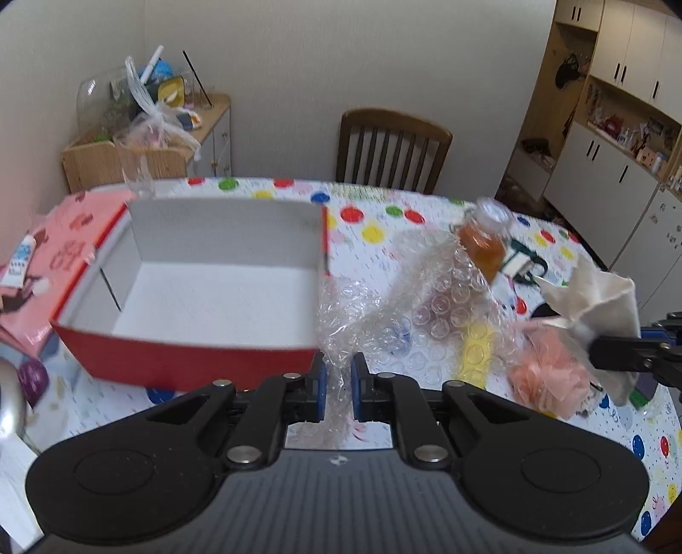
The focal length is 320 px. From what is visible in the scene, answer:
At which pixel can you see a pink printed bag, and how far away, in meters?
(64, 252), 0.395 meters

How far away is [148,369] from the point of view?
25.8 centimetres

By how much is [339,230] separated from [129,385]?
15.75 inches

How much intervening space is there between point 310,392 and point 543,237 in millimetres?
767

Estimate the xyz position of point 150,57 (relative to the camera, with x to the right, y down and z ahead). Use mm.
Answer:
(-701, -847, 815)

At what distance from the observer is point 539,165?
7.827 ft

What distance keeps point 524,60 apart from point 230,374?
1.547 m

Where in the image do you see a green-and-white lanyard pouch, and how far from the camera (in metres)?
(517,260), 0.494 metres

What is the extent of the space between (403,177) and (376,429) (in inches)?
47.45

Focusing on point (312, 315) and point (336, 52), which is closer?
point (312, 315)

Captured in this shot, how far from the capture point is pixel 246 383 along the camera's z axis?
281 millimetres

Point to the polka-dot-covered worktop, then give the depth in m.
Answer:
[383, 212], 0.600 m

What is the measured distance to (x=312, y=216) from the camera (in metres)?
0.400

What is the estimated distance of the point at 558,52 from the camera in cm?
189.4

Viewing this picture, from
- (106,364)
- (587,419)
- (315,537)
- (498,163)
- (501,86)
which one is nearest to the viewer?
(315,537)

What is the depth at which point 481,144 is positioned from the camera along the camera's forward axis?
1259 mm

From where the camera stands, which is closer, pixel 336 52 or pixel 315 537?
pixel 315 537

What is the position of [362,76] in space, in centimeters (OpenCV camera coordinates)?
(9.4, -77.9, 102.2)

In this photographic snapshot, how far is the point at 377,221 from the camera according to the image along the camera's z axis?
22.62 inches

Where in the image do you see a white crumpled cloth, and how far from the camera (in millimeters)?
[597,293], 128 millimeters

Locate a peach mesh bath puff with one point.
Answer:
(545, 375)

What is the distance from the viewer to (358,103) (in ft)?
3.621
